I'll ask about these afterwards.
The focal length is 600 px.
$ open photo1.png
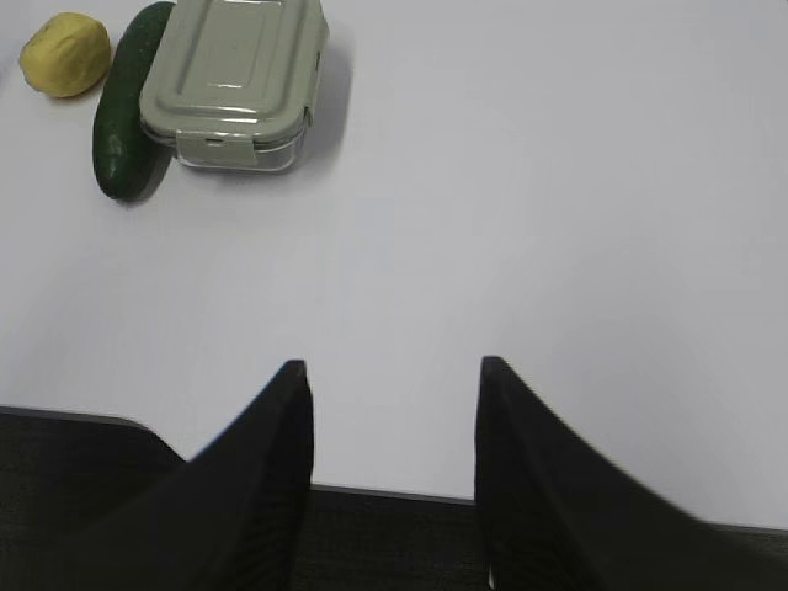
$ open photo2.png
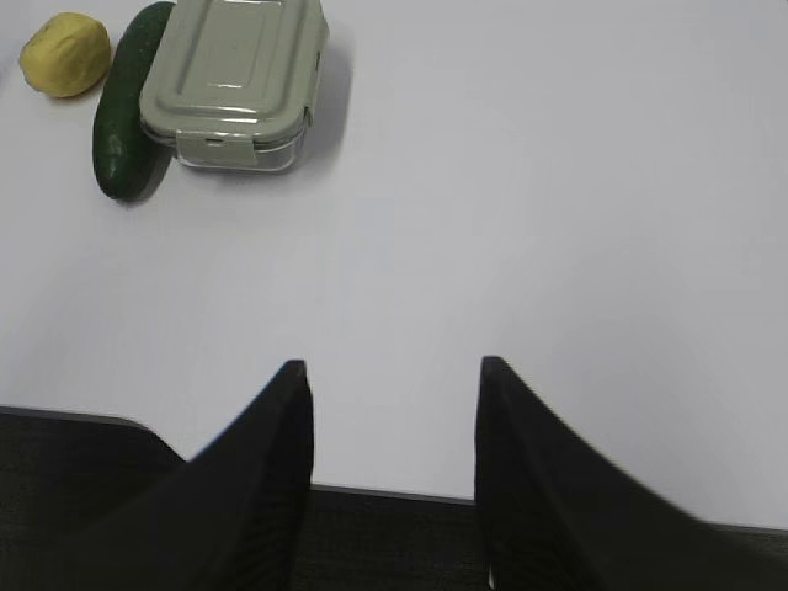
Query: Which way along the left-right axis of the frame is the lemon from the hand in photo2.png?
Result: left
